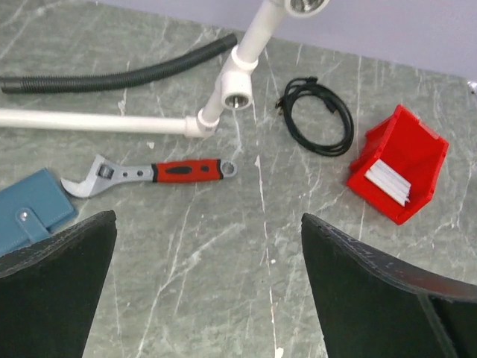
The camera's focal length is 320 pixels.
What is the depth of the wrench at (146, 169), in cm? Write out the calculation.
Physical size ~ 22.9 cm
Endpoints: (60, 181), (219, 159)
Size in the image = sqrt((219 - 60)**2 + (181 - 159)**2) = 161 px
Distance = focal length * physical size / size in the image = 320 * 22.9 / 161 = 45.5 cm
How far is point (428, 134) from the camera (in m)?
0.579
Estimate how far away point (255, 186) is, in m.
0.527
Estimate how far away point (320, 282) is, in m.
0.120
